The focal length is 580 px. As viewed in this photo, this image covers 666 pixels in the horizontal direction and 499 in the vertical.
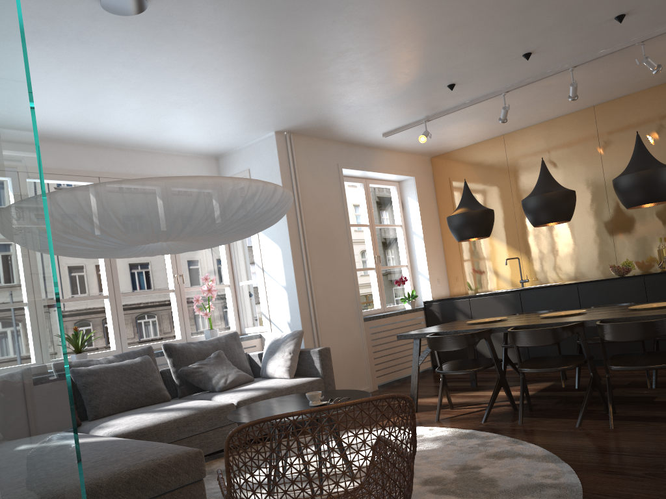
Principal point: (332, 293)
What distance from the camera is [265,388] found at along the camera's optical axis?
4611 millimetres

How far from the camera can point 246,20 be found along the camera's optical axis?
136 inches

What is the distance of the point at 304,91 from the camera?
4744mm

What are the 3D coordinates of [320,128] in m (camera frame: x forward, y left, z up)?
(5.81, 0.13, 1.66)

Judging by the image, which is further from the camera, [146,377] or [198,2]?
[146,377]

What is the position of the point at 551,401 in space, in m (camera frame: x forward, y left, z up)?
(4.62, -1.75, -0.88)

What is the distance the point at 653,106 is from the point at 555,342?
3.63 m

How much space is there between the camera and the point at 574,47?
4.61m

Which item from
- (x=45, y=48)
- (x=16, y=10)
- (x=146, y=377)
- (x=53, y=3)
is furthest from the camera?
(x=146, y=377)

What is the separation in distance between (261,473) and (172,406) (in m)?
0.96

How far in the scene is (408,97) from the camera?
5.25 meters

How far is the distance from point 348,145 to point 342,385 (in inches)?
106

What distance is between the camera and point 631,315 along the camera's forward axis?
12.4 feet

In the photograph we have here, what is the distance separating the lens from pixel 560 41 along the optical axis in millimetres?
4446

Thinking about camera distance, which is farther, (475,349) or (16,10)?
(475,349)

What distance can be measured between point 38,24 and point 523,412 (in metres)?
4.09

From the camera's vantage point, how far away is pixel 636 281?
220 inches

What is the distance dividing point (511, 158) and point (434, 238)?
1.38 metres

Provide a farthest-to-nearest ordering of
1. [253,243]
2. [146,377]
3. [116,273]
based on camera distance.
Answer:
[253,243] > [116,273] > [146,377]

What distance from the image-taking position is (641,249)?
6158mm

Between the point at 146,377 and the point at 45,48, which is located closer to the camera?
the point at 45,48

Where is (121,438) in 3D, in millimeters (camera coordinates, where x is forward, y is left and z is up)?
(3310, 1215, -842)

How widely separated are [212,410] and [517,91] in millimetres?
4056
